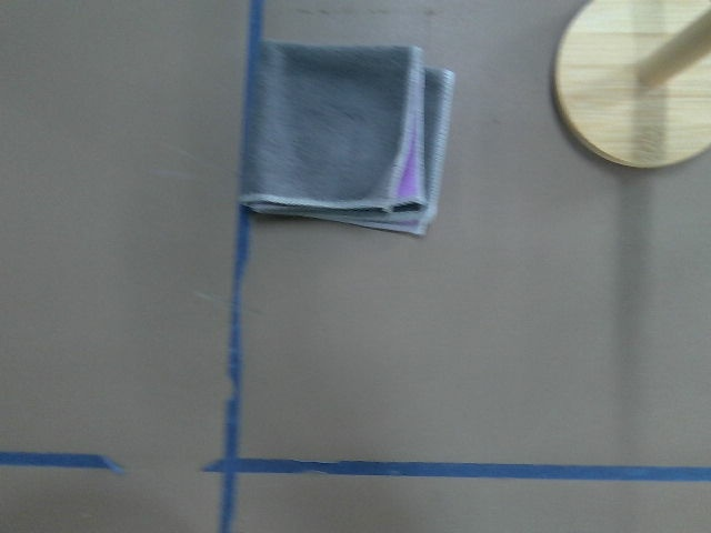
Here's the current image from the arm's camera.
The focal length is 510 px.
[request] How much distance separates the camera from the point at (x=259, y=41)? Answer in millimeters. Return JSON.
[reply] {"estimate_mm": 367}
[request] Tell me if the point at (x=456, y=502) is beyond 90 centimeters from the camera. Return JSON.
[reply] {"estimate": false}
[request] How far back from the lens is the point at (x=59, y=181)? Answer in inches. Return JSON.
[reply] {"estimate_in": 14.4}
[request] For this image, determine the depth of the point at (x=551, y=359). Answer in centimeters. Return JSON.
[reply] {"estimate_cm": 35.6}
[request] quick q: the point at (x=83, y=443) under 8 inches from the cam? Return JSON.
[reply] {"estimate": false}
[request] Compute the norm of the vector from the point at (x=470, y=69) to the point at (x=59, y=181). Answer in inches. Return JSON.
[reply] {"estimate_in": 11.9}
